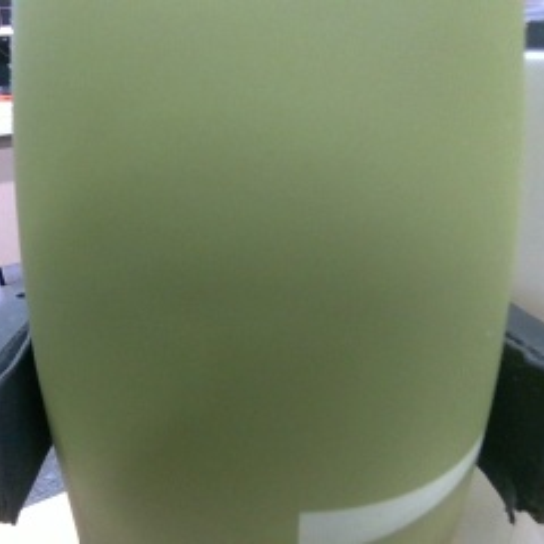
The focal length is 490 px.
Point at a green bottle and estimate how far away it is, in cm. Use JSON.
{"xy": [270, 143], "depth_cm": 4.7}
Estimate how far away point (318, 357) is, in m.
0.054
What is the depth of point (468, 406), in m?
0.063
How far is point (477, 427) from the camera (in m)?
0.067
